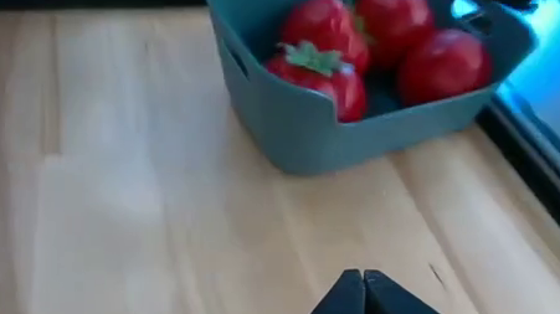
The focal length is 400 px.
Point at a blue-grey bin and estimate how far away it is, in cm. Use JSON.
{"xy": [313, 144], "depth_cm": 24.1}
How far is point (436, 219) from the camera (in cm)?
26.7
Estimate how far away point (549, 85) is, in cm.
210.0
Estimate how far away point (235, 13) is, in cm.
27.4
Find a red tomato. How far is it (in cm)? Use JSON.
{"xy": [445, 67], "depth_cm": 27.9}
